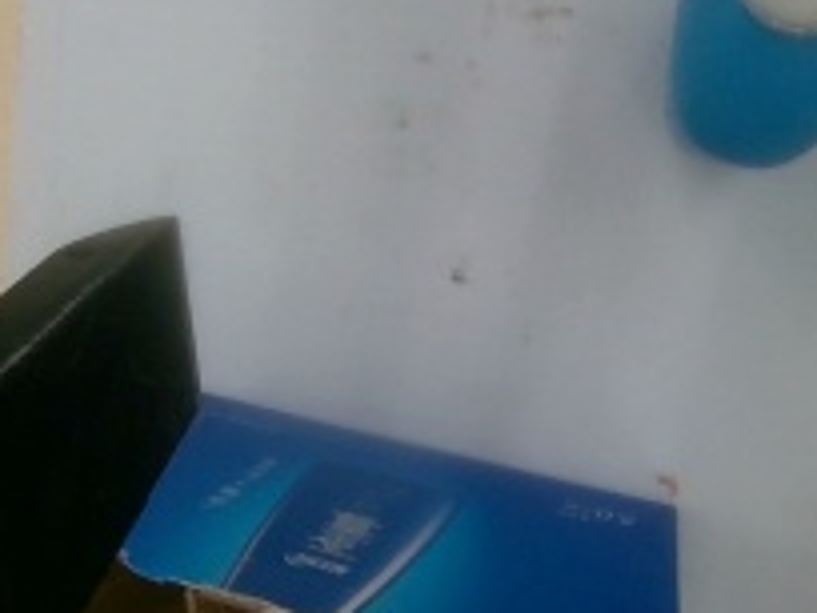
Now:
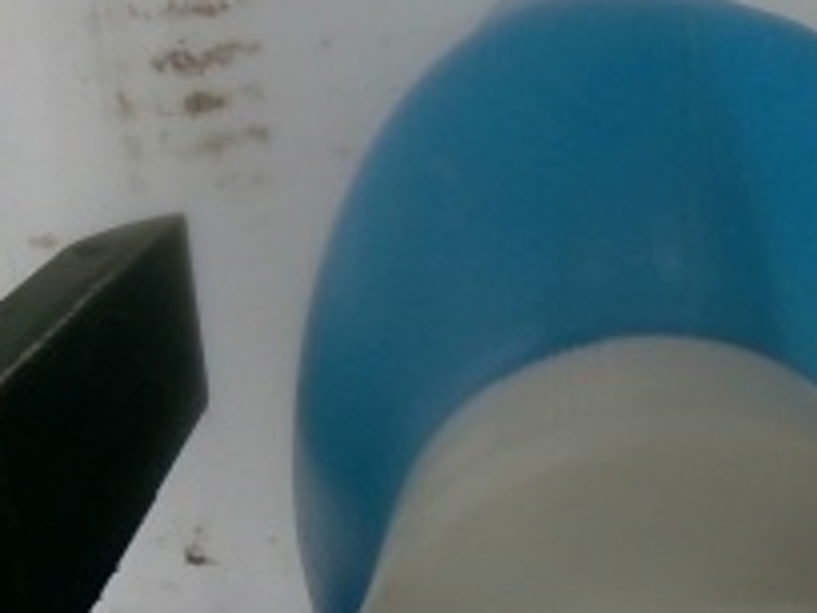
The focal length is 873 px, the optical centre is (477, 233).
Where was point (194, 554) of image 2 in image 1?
[455, 275]
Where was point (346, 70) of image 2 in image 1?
out of view
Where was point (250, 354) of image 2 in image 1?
[526, 146]
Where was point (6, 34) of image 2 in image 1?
out of view
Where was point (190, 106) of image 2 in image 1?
out of view
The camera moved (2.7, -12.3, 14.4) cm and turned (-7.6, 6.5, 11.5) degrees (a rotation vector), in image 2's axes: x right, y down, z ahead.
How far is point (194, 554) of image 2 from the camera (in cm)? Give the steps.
In image 1: (455, 275)
Lens distortion: small
With the camera's turn undone = (455, 275) rotated by (7.6, -6.5, -11.5) degrees = (353, 173)
Shift in y = 173 - 554 = -381 px
Pixels from centre = 173 - 233 = -60 px
Depth = (focal length * move down - pixels from centre * move ahead) / shift = (873 * (-12.3) - (-60) * 14.4) / (-381) = (-10737.9 - (-864)) / (-381) = -9873.9 / (-381) = 25.9 cm
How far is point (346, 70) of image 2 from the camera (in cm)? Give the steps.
In image 1: out of view, so can't triangulate
Depth by eye ~ 21.8 cm
